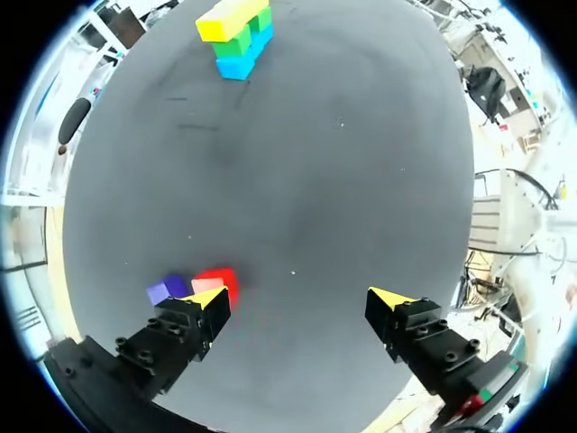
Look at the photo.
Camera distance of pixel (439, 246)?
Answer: 18 cm
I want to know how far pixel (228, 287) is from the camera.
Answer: 14 cm
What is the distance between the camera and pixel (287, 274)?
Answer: 17 cm
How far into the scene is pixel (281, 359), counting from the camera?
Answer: 17 cm
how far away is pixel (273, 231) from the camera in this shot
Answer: 17 cm
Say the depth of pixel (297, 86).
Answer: 17 cm
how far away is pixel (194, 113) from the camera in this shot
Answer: 16 cm
